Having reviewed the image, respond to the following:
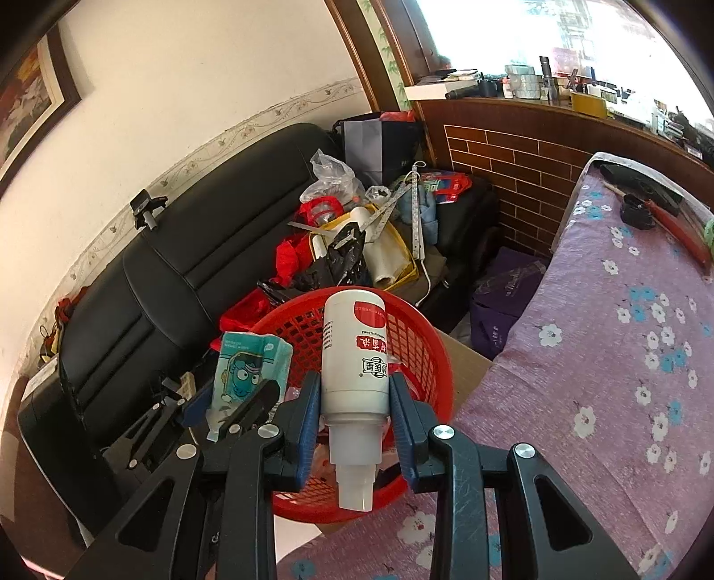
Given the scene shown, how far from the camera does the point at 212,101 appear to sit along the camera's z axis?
0.795m

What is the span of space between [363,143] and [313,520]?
102.4 cm

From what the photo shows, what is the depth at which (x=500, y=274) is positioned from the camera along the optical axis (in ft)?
2.796

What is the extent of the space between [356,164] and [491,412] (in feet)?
3.190

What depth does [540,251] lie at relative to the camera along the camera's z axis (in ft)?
2.631

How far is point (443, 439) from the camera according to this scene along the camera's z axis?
0.072 meters

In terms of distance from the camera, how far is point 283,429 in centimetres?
7.9

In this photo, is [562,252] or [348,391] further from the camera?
[562,252]

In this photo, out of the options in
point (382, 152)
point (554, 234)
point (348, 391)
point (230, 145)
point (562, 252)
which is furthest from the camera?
point (230, 145)

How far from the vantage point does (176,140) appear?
2.617 feet

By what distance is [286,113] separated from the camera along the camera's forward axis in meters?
1.009

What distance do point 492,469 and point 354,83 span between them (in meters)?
1.612

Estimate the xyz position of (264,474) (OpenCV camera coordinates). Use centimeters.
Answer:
(-2.3, 4.4, 6.0)

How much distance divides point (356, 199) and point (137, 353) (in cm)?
97.4

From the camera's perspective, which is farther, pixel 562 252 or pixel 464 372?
pixel 464 372

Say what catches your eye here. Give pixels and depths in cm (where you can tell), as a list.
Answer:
- white bottle (355, 357): 10.6 cm
- red mesh basket (420, 339)
- purple flowered bedspread (603, 357)

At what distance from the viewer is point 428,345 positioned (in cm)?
20.0

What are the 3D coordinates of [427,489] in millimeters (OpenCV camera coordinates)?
(22, 53, 65)
